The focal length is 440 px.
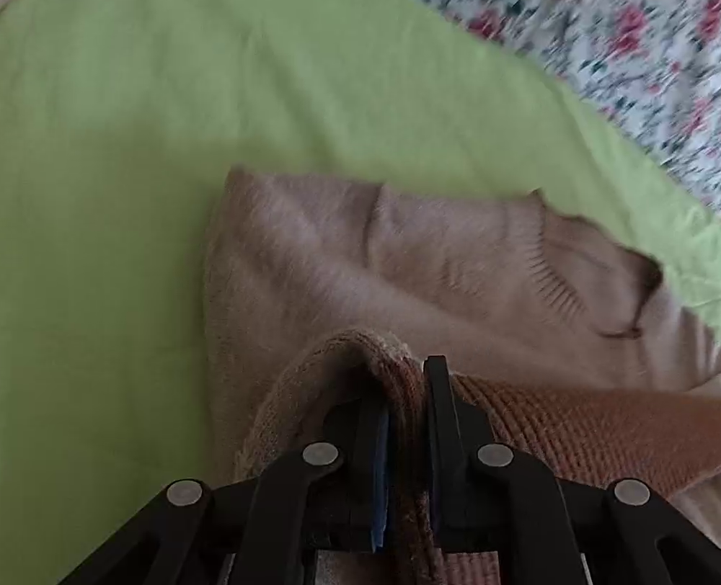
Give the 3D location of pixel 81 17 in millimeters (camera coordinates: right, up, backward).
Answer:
(-155, 140, -170)

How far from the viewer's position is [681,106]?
357 millimetres

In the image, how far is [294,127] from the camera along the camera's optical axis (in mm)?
212

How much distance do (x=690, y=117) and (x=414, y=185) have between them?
38.2 centimetres

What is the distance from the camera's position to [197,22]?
0.665 ft

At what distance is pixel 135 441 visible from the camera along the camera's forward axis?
12.4 cm

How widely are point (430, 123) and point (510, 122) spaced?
8.0 centimetres

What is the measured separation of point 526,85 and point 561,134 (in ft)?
0.168

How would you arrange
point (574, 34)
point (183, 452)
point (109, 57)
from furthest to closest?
point (574, 34)
point (109, 57)
point (183, 452)

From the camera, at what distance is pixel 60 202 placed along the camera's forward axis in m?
0.143

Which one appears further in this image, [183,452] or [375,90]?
[375,90]

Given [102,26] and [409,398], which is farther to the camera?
[102,26]

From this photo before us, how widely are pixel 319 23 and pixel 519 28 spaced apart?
0.191m

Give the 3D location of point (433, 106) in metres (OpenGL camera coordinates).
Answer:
(0.046, 0.120, -0.266)

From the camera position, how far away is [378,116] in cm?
24.2

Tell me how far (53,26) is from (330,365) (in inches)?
8.84

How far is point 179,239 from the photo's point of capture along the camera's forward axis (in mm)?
163

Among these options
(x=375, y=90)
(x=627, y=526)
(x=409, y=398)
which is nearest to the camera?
(x=627, y=526)

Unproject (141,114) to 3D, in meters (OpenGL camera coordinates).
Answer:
(-0.101, 0.077, -0.172)

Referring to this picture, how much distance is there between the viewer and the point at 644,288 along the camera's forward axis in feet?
1.008

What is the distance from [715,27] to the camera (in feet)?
0.899

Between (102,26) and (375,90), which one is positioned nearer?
(102,26)

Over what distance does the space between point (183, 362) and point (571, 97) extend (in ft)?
1.260
